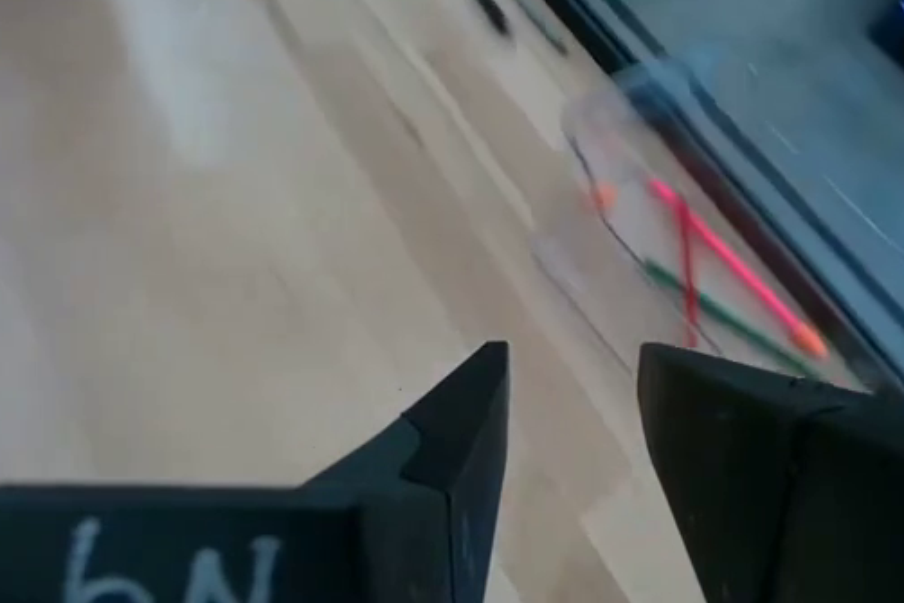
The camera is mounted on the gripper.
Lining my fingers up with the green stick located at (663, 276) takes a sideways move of 4 inches to the right.
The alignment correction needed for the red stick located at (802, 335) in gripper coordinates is 7 inches to the right and 5 inches down.
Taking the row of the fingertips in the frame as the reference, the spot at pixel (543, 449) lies below it.
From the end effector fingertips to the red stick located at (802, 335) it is 14 inches.
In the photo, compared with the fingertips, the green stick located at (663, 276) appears higher.
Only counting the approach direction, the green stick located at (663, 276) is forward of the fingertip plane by 12 inches.
